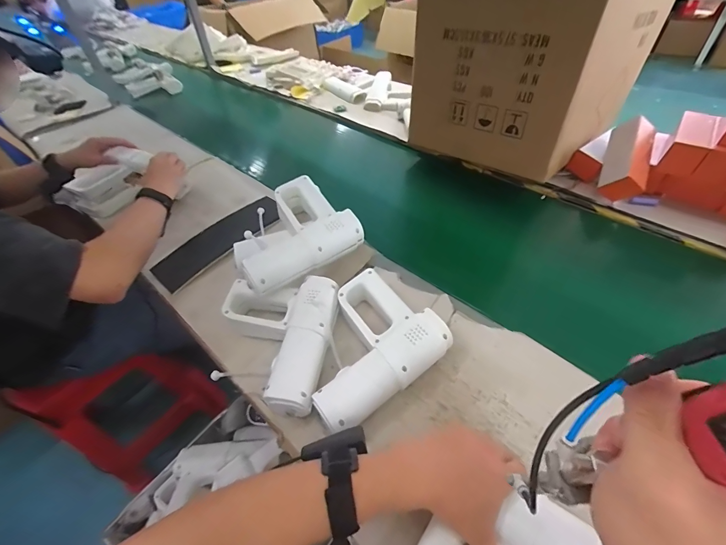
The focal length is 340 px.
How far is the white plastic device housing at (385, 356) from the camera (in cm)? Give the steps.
Edges: (318, 412), (435, 311)
Real span ≈ 23.1 cm
Apparent span = √((435 − 318)² + (412 − 311)²) = 155 px
Distance = focal length × real span ÷ apparent span = 340 × 23.1 ÷ 155 = 50.7 cm
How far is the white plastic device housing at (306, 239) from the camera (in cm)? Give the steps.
Edges: (237, 267), (350, 209)
Real span ≈ 23.0 cm
Apparent span = √((350 − 237)² + (267 − 209)²) = 127 px
Distance = focal length × real span ÷ apparent span = 340 × 23.0 ÷ 127 = 61.6 cm
